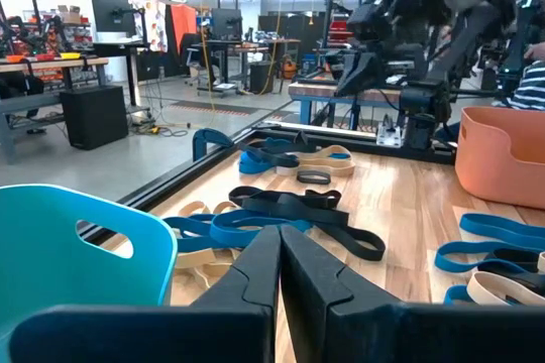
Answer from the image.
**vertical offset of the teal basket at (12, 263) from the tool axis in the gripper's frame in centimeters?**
down: 9.6

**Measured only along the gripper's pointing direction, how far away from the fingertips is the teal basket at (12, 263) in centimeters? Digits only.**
13.0

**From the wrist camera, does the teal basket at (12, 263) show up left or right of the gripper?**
left

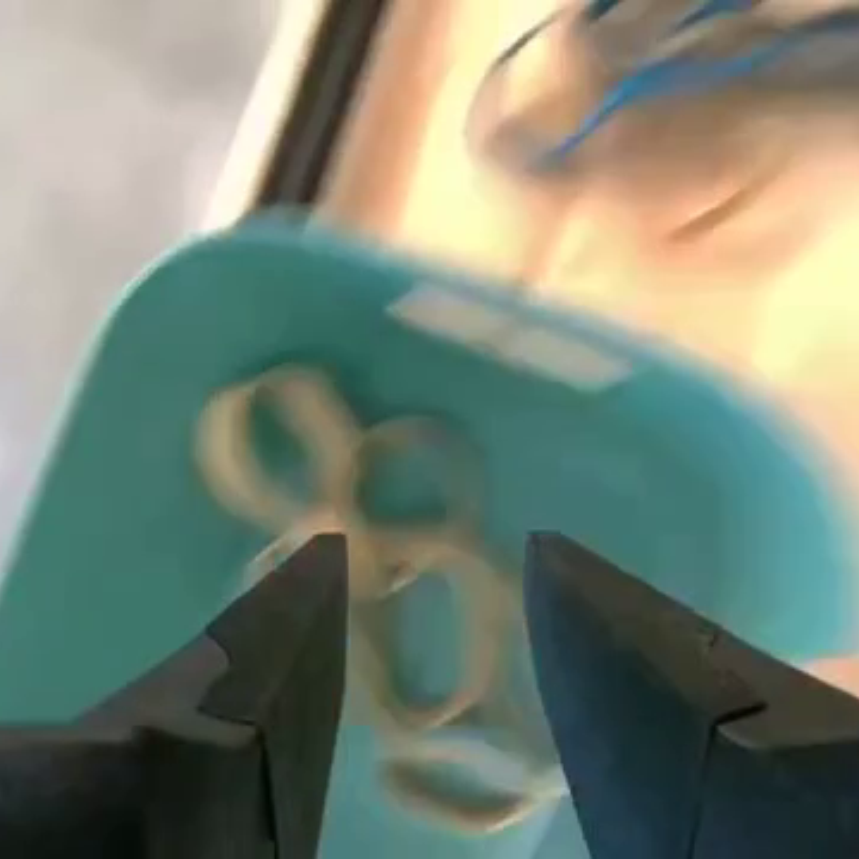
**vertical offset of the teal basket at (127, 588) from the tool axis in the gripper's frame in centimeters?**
down: 7.6

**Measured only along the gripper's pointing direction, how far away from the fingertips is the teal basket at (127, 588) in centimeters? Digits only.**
12.0

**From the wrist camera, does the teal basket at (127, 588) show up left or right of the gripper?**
left

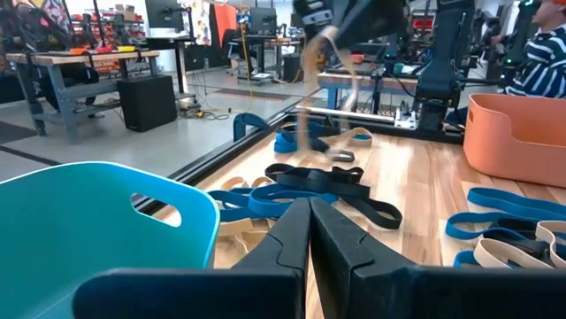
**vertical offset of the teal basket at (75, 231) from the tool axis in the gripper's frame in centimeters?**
down: 9.6

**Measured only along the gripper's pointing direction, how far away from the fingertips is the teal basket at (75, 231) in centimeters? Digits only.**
13.0

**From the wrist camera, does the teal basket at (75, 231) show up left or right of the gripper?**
left

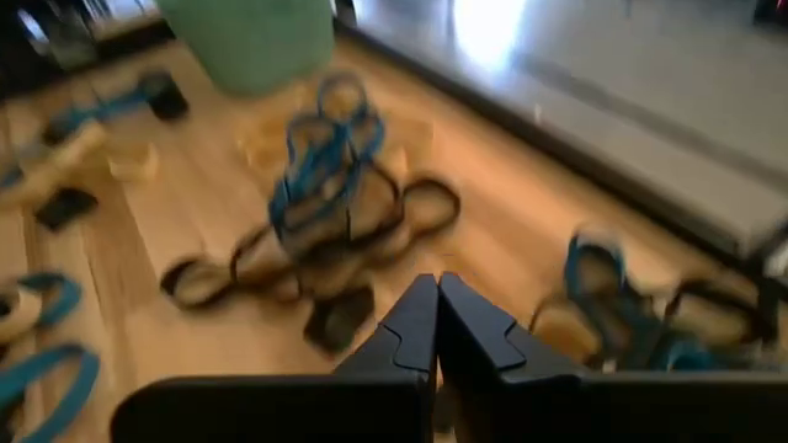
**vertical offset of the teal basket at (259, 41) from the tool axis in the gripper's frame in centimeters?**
up: 8.7

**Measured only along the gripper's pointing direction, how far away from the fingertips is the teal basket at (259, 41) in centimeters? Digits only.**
36.2

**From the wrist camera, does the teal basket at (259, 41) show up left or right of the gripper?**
left

